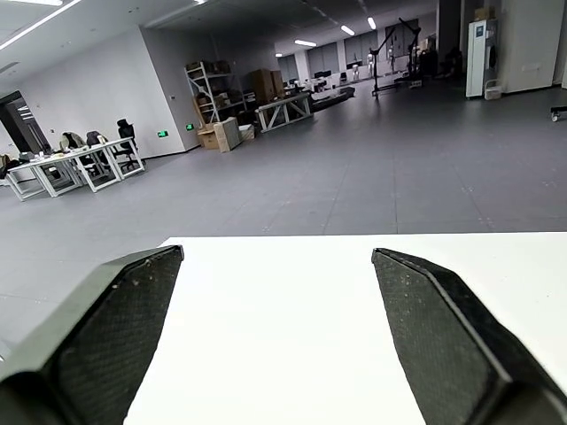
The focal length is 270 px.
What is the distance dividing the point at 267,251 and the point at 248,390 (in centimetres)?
24.9

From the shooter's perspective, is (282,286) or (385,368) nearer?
(385,368)

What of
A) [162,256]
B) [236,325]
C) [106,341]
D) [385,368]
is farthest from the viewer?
[236,325]

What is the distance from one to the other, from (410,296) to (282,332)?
0.898 ft

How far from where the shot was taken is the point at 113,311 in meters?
0.061

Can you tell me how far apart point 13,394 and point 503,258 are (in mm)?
445

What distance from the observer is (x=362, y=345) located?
28.4 cm

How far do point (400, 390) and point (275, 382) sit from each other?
4.64 inches

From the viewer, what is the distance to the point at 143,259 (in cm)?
7.5

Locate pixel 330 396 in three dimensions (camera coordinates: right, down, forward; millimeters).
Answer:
(44, 151, 248)

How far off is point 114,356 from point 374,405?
0.242 m

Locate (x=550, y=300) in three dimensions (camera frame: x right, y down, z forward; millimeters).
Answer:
(280, 72, 278)

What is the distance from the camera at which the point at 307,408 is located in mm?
244

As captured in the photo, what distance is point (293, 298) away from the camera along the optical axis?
369mm

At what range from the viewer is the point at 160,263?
8.3cm

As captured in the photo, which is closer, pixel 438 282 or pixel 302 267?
pixel 438 282

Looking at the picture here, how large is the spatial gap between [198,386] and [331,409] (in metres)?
0.144

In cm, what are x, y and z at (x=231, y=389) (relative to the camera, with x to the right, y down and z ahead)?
(-5.3, 16.2, 27.7)

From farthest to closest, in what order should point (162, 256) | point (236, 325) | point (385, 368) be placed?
point (236, 325) > point (385, 368) > point (162, 256)

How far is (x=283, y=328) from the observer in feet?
1.080

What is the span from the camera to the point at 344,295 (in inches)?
13.93

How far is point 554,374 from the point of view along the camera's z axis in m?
0.219

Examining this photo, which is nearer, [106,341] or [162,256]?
[106,341]
